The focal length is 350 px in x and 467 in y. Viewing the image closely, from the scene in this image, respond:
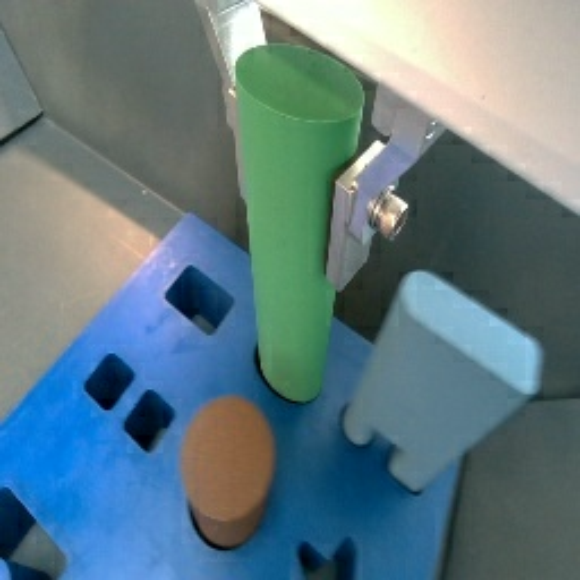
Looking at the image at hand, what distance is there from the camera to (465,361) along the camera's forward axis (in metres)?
0.129

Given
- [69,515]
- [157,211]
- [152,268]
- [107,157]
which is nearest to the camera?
[69,515]

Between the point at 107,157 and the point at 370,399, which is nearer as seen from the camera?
the point at 370,399

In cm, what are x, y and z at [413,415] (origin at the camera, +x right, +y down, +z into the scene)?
(6.1, 4.4, 16.4)

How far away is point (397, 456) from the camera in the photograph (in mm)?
196

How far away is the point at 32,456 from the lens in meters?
0.190

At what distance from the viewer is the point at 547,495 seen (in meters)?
0.213

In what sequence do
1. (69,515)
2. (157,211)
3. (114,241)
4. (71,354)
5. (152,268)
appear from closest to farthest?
(69,515)
(71,354)
(152,268)
(114,241)
(157,211)

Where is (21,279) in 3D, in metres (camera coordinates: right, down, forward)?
(-0.223, -0.006, 0.298)

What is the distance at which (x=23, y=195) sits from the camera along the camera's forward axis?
0.339 m

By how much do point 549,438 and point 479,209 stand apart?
12.3 cm

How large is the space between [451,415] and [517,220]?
124mm

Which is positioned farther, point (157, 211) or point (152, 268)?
point (157, 211)

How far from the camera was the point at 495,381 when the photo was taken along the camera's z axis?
0.415 ft

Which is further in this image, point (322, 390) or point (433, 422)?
point (322, 390)

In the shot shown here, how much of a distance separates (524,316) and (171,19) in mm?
300

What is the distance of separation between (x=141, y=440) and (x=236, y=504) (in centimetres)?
11.2

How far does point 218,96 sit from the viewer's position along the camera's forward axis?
0.896ft

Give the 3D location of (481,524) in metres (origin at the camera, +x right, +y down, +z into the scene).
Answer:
(0.128, 0.114, 0.226)

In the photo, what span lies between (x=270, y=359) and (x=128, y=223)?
0.713 ft

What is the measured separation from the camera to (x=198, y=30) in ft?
0.842

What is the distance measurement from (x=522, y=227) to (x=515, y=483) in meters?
0.124

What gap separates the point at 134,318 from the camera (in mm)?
234
